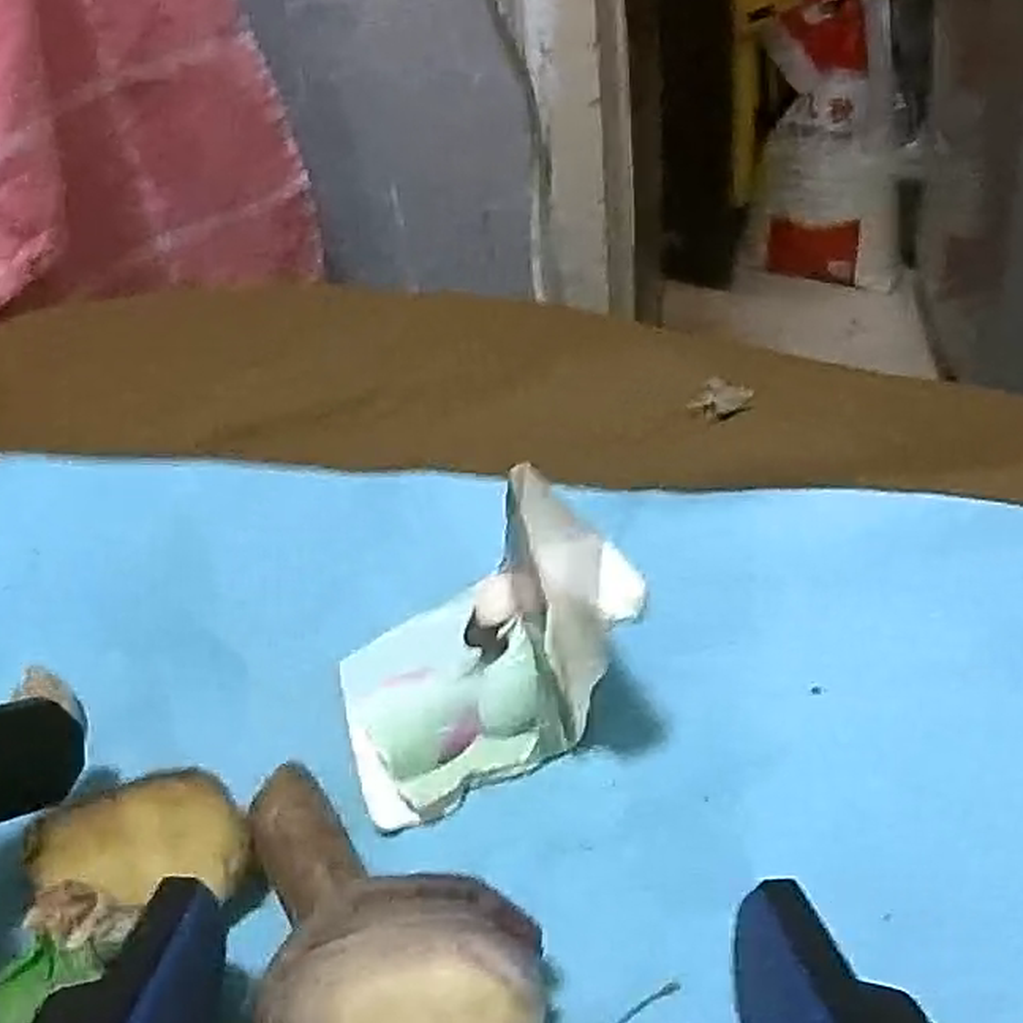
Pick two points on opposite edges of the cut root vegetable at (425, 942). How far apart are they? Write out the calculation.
Physical size ≈ 3.4 cm
Endpoints: (277, 949), (541, 938)
Apparent size = √((541 − 277)² + (949 − 938)²) = 264 px
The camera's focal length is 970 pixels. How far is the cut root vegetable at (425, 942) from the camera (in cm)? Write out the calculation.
Distance = focal length × physical size ÷ apparent size = 970 × 3.4 ÷ 264 = 12.5 cm
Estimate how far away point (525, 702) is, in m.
0.16
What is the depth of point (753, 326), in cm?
130.4
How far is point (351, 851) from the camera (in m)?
0.14
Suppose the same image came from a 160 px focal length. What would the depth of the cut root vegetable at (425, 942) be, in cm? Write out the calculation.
Distance = focal length × physical size ÷ apparent size = 160 × 3.4 ÷ 264 = 2.1 cm
